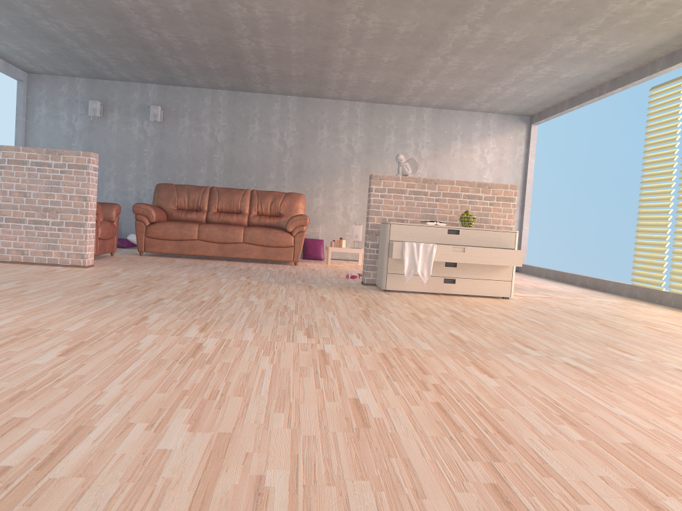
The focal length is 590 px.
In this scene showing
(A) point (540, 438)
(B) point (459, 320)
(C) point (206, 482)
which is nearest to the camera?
(C) point (206, 482)

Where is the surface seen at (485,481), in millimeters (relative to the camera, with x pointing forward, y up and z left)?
(1342, -514, -328)

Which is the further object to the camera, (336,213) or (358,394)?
(336,213)

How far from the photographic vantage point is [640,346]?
326cm

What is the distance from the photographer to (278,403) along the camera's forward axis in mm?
1806

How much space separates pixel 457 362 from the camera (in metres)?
2.56

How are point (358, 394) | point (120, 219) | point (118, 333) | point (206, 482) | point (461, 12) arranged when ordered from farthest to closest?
point (120, 219) > point (461, 12) > point (118, 333) > point (358, 394) > point (206, 482)

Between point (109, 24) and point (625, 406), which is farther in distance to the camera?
point (109, 24)

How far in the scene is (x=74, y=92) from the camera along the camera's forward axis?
8.80 metres

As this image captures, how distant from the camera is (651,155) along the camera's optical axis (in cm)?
609

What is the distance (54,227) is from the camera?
17.6 ft

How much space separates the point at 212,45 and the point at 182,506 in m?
6.32

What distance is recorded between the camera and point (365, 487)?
1268 millimetres

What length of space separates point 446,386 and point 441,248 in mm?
2896

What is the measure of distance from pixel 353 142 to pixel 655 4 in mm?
5043

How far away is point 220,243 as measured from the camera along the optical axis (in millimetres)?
7373

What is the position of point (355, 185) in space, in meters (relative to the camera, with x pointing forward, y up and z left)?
(9.19, 1.09, -0.23)

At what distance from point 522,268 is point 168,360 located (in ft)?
25.7

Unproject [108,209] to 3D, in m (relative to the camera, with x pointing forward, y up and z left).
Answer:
(6.84, 0.53, 2.69)

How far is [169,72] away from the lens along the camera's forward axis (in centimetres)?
810

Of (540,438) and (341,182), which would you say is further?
(341,182)

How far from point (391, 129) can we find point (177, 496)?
333 inches

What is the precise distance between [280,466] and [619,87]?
6.77m
